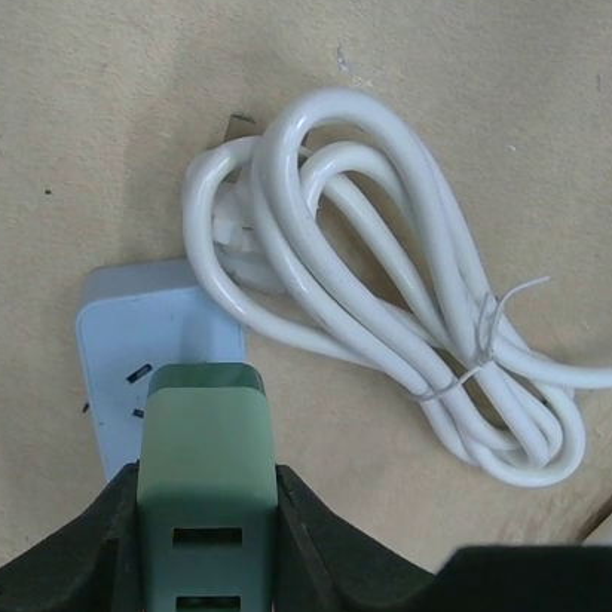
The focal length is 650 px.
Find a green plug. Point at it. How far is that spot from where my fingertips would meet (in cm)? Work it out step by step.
Where the fingertips would meet: at (209, 447), depth: about 14.8 cm
Green plug: at (208, 456), depth: about 11.7 cm
Ahead = object depth - fingertip depth = 11.7 - 14.8 = -3.1 cm
Right of the fingertips: about 0.0 cm
Down from the fingertips: about -0.4 cm
Total distance = sqrt(ahead^2 + right^2 + down^2) = sqrt((-3.1)^2 + 0.0^2 + (-0.4)^2) = 3.1 cm
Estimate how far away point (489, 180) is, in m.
0.193
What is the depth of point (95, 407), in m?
0.176
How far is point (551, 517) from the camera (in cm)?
26.6
